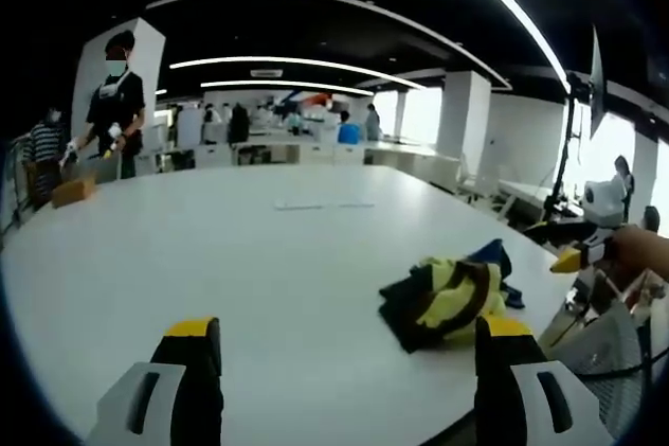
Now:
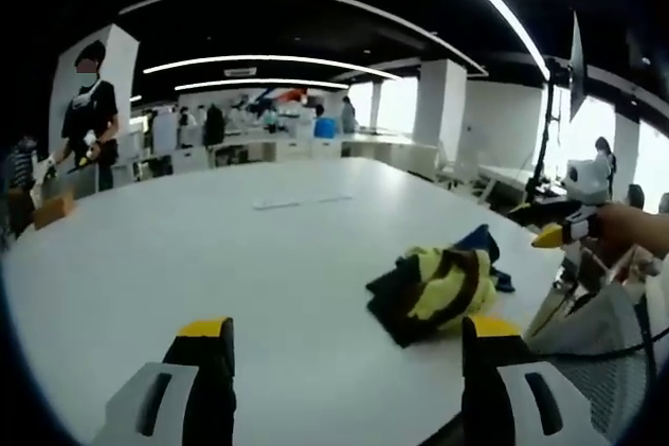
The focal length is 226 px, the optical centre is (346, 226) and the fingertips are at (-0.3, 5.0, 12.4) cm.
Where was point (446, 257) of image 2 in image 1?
[459, 269]
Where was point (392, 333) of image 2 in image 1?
[400, 339]
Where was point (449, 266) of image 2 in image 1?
[461, 277]
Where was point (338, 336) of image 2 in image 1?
[347, 337]
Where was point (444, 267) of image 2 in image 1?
[456, 278]
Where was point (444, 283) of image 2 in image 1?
[454, 293]
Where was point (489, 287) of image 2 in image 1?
[498, 302]
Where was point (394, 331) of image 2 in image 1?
[402, 336]
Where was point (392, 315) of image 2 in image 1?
[401, 321]
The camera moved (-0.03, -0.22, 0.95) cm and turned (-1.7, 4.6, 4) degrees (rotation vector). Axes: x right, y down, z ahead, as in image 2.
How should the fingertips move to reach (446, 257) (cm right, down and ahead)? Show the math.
Same point in image 1: (459, 269)
Lens distortion: small
Corrected for the turn = (459, 269) rotated by (1.7, -4.6, -4) degrees = (439, 254)
Disparity in x = 439 - 446 = -7 px, too small to triangulate
Estimated depth ≈ 28.8 cm
Right of the camera ≈ 13.9 cm
Down from the camera ≈ 4.4 cm
Offset = (right, down, depth) - fingertips = (13.9, 4.4, 28.8) - (-0.3, 5.0, 12.4) = (14.2, -0.6, 16.4) cm
Would the fingertips close on that exact spot? no
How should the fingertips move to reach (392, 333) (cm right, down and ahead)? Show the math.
Same point in image 1: (400, 339)
Lens distortion: too large to triangulate
Estimated depth ≈ 25.0 cm
Right of the camera ≈ 5.7 cm
Down from the camera ≈ 13.2 cm
Offset = (right, down, depth) - fingertips = (5.7, 13.2, 25.0) - (-0.3, 5.0, 12.4) = (6.0, 8.2, 12.6) cm
Would the fingertips close on that exact spot? no
